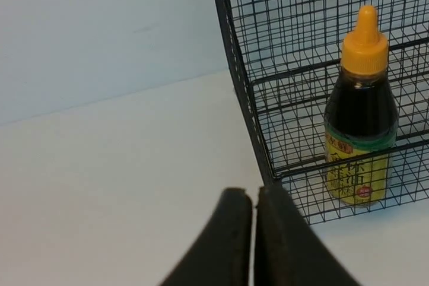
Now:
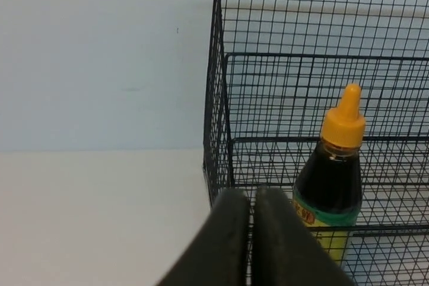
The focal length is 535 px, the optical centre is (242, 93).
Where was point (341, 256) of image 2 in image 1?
[385, 174]
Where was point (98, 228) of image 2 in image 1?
[146, 176]
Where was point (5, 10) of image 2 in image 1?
out of view
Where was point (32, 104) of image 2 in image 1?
[51, 66]
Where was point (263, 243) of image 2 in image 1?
on the gripper
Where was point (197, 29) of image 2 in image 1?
out of view
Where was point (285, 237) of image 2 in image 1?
on the gripper
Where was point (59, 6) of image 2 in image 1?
out of view
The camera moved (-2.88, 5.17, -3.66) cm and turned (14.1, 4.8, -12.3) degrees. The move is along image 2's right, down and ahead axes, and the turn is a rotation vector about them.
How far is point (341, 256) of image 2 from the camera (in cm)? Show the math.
In image 1: (385, 174)
Lens distortion: small
With the camera's turn undone = (385, 174) rotated by (-14.1, -4.8, 12.3) degrees = (311, 340)
Parallax in y = 340 − 256 = 84 px
Pixels from centre = 340 − 93 = 247 px
Depth = (focal length × move down − pixels from centre × move ahead) / parallax = (535 × 5.17 − 247 × (-3.66)) / 84 = (2765.95 − (-904.02)) / 84 = 3669.97 / 84 = 43.7 cm
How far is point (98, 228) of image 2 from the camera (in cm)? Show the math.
In image 1: (146, 176)
Lens distortion: small
With the camera's turn undone = (146, 176) rotated by (-14.1, -4.8, 12.3) degrees = (59, 291)
Parallax in y = 291 − 228 = 63 px
Pixels from centre = 291 − 93 = 198 px
Depth = (focal length × move down − pixels from centre × move ahead) / parallax = (535 × 5.17 − 198 × (-3.66)) / 63 = (2765.95 − (-724.68)) / 63 = 3490.63 / 63 = 55.4 cm
